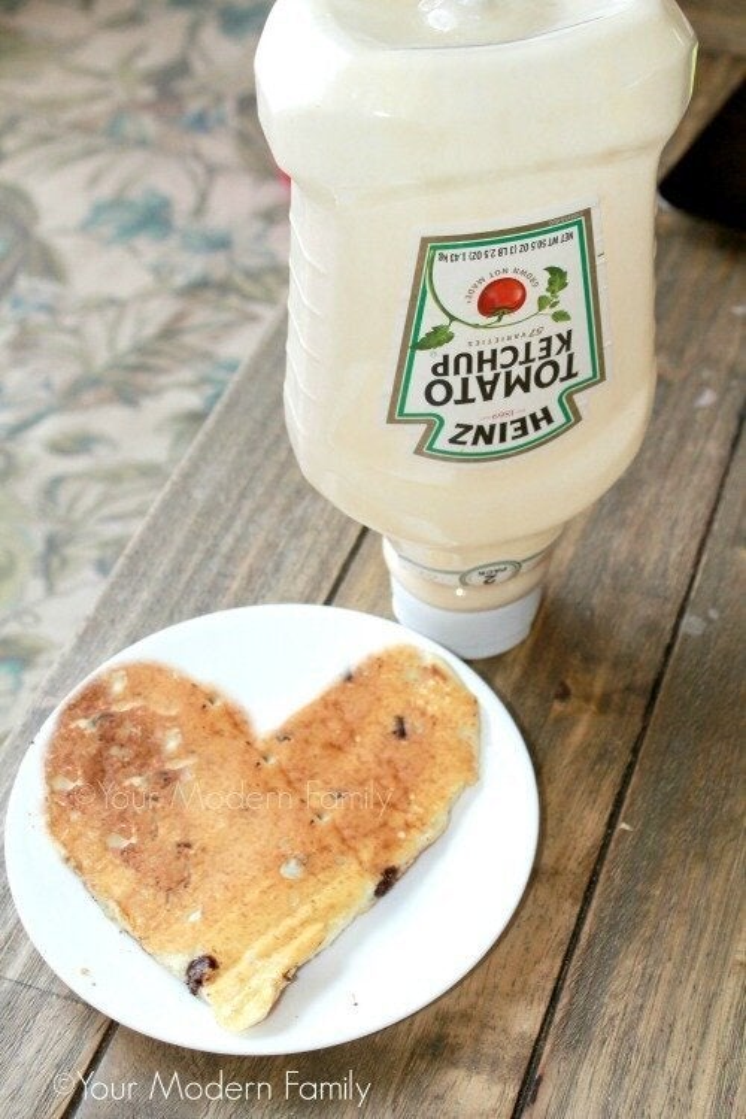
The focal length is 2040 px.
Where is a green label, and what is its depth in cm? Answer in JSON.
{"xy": [502, 339], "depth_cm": 60.2}
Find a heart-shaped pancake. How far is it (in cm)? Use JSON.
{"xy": [252, 813], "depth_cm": 64.6}
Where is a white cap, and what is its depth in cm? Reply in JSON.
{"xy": [469, 622], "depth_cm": 70.5}
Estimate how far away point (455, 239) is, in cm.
58.2
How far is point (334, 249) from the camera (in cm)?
59.5
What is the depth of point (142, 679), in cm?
67.6
